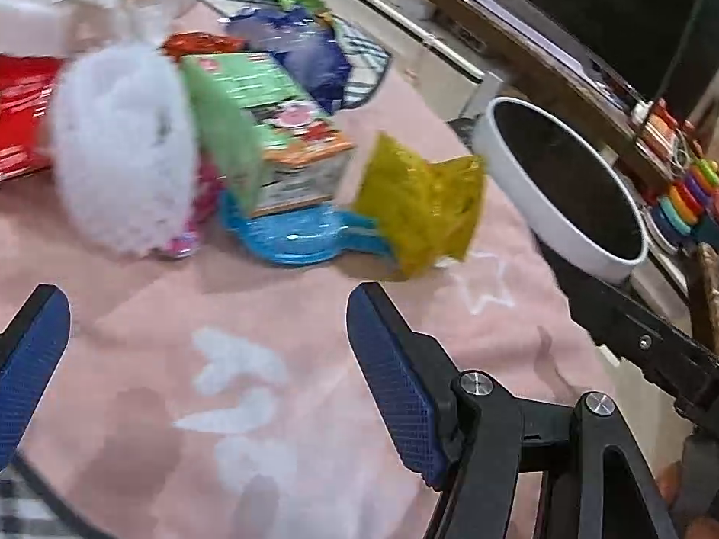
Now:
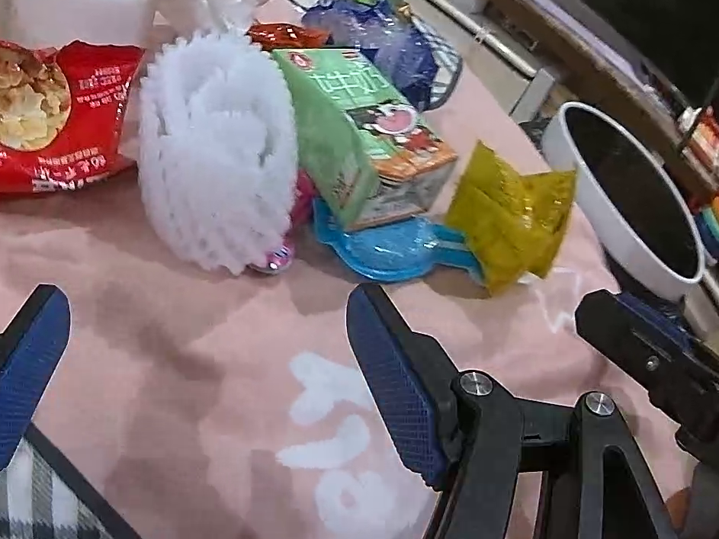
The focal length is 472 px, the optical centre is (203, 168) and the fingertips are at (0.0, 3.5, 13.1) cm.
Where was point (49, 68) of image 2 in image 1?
out of view
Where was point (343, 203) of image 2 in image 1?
[242, 192]
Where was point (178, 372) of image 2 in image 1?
[91, 344]
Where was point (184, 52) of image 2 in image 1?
[96, 60]
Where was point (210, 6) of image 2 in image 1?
[129, 19]
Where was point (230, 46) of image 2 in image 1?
[137, 53]
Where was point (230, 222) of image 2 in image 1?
[134, 211]
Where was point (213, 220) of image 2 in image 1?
[119, 209]
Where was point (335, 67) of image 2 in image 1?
[241, 69]
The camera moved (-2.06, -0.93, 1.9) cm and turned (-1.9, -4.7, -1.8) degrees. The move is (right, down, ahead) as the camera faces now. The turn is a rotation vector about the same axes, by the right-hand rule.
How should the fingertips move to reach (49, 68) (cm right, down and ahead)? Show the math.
Same point in image 1: out of view, so can't triangulate
Estimated depth ≈ 16.7 cm
Right of the camera ≈ -5.7 cm
Down from the camera ≈ -3.7 cm
Offset = (right, down, depth) − fingertips = (-5.7, -3.7, 16.7) − (0.0, 3.5, 13.1) = (-5.7, -7.2, 3.6) cm
Is that point where the fingertips would close? no
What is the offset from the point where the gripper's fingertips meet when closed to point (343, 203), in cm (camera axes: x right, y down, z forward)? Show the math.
Same point in image 1: (242, 192)
Lens distortion: small
With the camera's turn undone = (242, 192) rotated by (1.9, 4.7, 1.8) degrees = (281, 178)
Disparity in x = 281 − 343 = -62 px
Pixels from centre = 281 − 203 = 78 px
Depth = (focal length × move right − pixels from centre × move ahead) / disparity = (472 × (-2.06) − 78 × 1.9) / (-62) = (-972.32 − 148.2) / (-62) = -1120.52 / (-62) = 18.1 cm
Right of the camera ≈ 5.6 cm
Down from the camera ≈ 1.4 cm
Offset = (right, down, depth) − fingertips = (5.6, 1.4, 18.1) − (0.0, 3.5, 13.1) = (5.6, -2.1, 5.0) cm
Is that point where the fingertips would close? no
